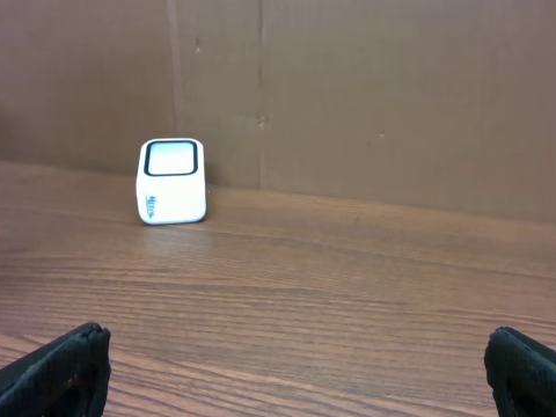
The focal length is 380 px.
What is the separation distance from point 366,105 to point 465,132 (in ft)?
0.500

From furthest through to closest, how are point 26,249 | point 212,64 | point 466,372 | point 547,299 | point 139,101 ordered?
point 139,101, point 212,64, point 26,249, point 547,299, point 466,372

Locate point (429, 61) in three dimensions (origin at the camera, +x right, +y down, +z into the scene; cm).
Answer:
(21.4, -20.7, 51.3)

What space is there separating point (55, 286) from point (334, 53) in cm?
45.8

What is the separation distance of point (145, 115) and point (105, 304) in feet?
1.227

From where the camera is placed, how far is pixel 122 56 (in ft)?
2.041

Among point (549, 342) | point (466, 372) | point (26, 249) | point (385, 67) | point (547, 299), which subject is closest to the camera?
point (466, 372)

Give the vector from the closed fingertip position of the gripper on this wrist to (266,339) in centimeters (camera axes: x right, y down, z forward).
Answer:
(-1.6, 8.4, 24.6)

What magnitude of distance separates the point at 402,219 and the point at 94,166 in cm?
56.3

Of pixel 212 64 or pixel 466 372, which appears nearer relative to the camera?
pixel 466 372

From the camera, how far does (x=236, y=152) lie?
64.2cm

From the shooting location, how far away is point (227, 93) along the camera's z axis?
0.604m

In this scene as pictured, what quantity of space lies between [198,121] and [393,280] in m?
0.408

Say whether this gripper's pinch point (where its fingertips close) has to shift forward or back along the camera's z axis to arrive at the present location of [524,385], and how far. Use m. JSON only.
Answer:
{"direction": "back", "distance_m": 0.020}

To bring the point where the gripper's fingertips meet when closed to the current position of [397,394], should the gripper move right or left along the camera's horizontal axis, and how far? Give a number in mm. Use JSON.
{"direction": "right", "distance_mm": 87}

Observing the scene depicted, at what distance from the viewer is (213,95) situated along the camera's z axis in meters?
0.611

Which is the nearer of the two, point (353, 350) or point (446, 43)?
point (353, 350)

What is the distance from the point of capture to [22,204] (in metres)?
0.584

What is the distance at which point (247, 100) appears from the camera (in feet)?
1.970

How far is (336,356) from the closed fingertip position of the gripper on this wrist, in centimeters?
25.1

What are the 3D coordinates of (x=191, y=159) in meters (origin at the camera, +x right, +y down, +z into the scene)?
(-0.124, -0.072, 0.556)

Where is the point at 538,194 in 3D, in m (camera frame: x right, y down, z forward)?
(0.405, -0.023, 0.551)

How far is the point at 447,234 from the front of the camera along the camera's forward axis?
0.522m

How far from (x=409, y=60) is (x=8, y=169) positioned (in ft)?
2.355

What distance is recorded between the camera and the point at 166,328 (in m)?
0.355

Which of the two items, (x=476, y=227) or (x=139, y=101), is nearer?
(x=476, y=227)

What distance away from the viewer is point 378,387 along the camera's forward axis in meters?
0.295
